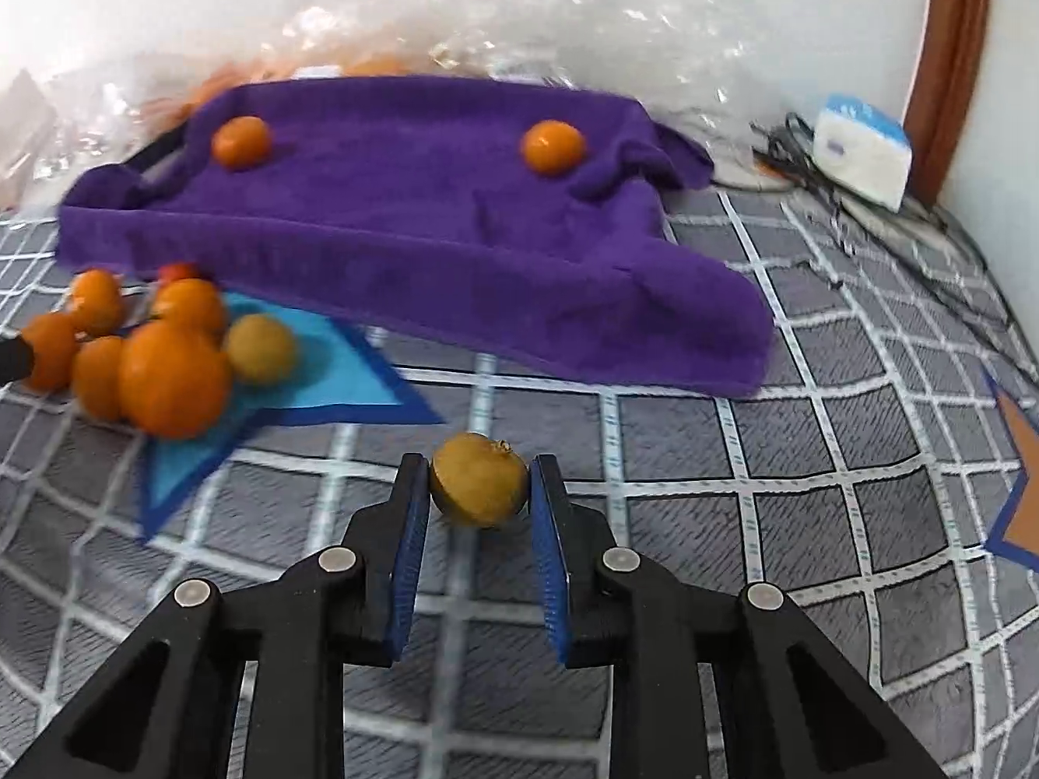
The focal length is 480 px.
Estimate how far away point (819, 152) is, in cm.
28.8
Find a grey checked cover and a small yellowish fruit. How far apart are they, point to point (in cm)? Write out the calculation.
Grey checked cover: at (665, 518), depth ~ 12.6 cm
Small yellowish fruit: at (479, 479), depth ~ 10.7 cm
Gap across the image ~ 5.7 cm
Depth gap = 12.6 - 10.7 = 1.9 cm
Total distance = sqrt(gap across the image**2 + depth gap**2) = sqrt(5.7**2 + 1.9**2) = 6.0 cm
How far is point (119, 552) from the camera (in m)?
0.113
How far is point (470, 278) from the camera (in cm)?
15.5
